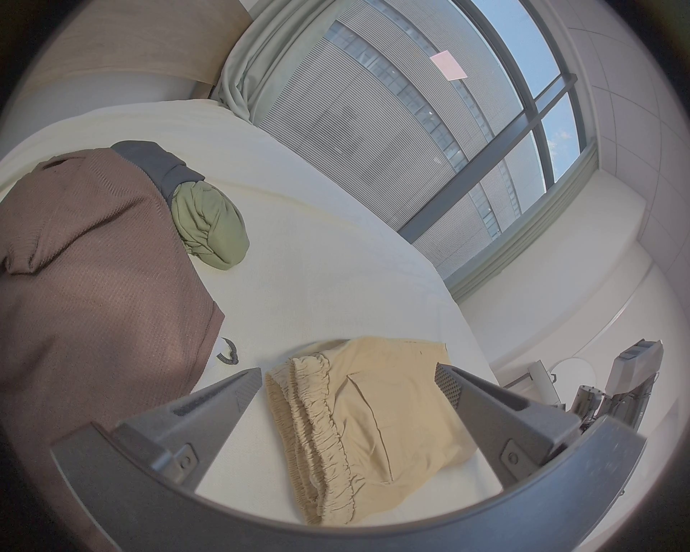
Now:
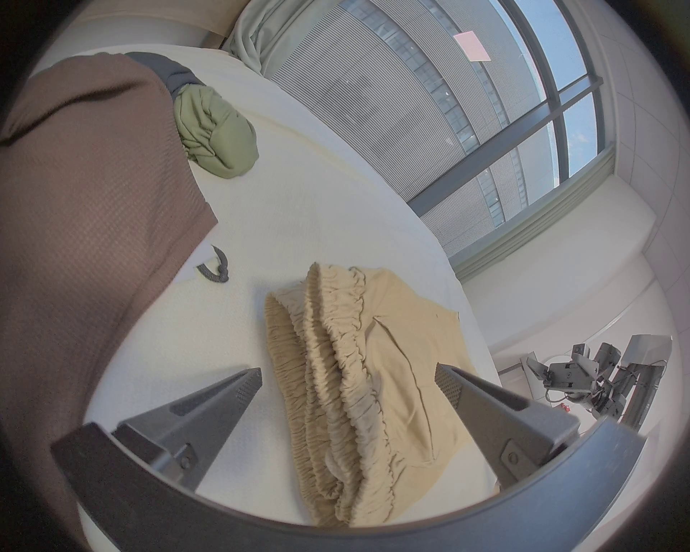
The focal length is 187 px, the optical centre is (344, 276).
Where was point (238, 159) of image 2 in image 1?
[233, 253]
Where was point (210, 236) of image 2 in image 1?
[221, 330]
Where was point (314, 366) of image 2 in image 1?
[296, 422]
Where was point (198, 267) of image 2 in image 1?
[217, 356]
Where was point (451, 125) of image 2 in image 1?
[437, 143]
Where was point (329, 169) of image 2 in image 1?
[316, 223]
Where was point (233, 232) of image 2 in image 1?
[237, 321]
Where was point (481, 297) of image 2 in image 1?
[484, 309]
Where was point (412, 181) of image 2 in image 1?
[404, 204]
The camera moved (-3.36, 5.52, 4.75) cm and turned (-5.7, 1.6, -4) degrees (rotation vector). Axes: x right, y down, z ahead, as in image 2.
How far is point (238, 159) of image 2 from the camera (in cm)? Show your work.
Same point in image 1: (233, 253)
Lens distortion: too large to triangulate
Estimated depth: about 14.5 cm
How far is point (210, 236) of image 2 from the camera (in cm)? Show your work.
Same point in image 1: (221, 330)
Lens distortion: too large to triangulate
Estimated depth: about 11.3 cm
